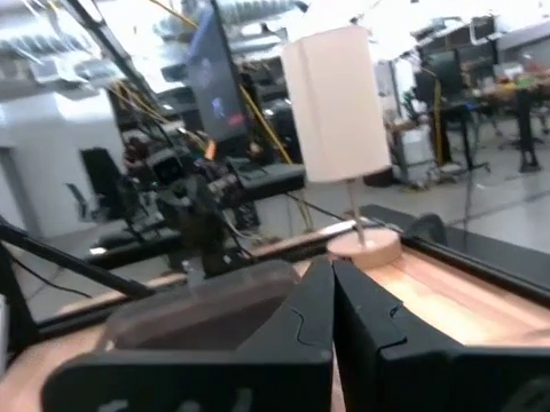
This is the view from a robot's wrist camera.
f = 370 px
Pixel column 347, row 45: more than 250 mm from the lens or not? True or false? True.
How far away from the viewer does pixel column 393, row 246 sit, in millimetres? 666 mm.
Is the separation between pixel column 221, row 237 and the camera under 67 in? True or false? True.
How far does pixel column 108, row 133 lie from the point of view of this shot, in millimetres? 4743 mm.
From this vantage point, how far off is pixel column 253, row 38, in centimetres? 489.2 cm.
